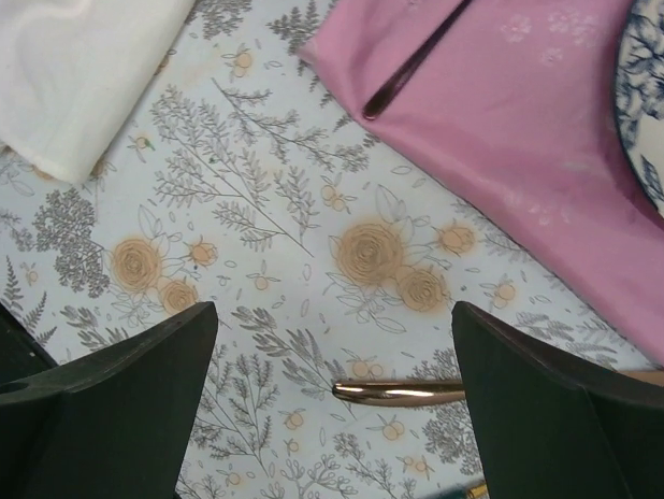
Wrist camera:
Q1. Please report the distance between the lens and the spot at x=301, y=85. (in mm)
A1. I'd say 277 millimetres.

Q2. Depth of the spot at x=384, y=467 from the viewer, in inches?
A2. Estimated at 11.2 inches.

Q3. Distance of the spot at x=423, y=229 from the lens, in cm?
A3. It's roughly 26.9 centimetres from the lens.

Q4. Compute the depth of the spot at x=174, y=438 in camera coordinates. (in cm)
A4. Roughly 11.2 centimetres from the viewpoint.

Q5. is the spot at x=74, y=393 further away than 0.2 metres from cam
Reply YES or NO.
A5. NO

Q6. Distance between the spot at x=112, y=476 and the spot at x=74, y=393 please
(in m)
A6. 0.023 metres

